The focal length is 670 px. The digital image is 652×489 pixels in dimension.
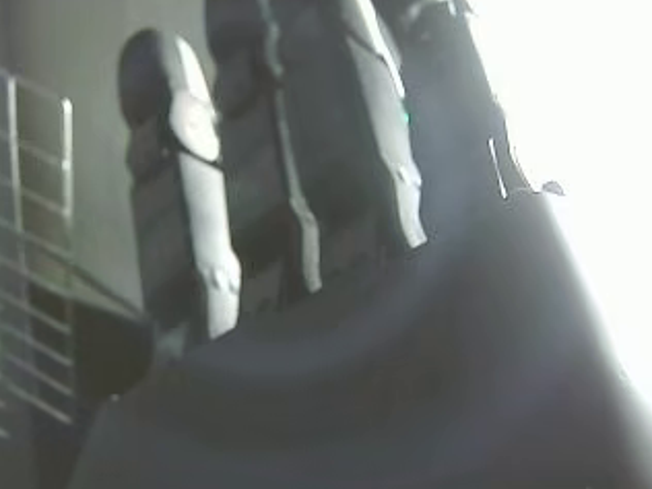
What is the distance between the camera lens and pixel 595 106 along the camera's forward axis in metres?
0.441

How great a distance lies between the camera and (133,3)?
1.396 feet

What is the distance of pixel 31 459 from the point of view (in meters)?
0.754

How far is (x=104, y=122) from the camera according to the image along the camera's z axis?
1.594ft

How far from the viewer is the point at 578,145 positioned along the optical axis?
460 mm

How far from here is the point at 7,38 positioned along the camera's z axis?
43.5 cm
